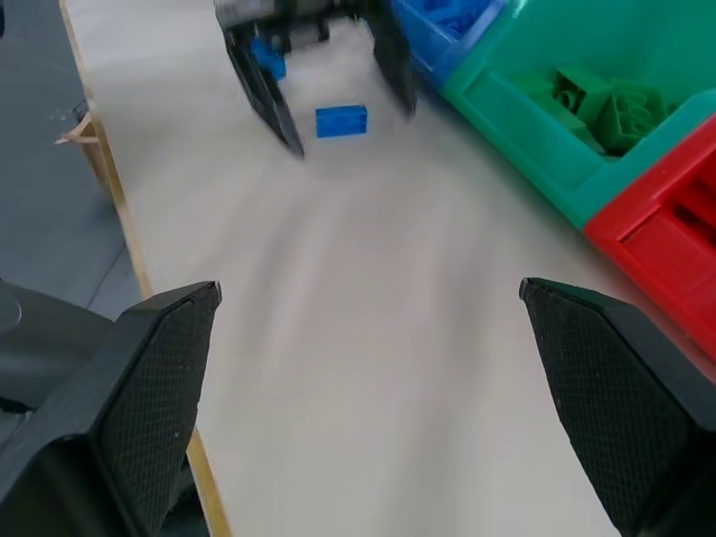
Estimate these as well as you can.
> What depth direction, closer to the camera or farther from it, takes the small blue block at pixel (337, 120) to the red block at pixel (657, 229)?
Closer.
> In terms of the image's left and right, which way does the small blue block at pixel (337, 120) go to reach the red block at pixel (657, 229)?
Right.
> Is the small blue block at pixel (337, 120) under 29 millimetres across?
Yep.
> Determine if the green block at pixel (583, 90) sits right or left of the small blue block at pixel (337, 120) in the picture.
Right.
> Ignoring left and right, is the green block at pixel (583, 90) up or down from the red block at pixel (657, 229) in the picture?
Up.
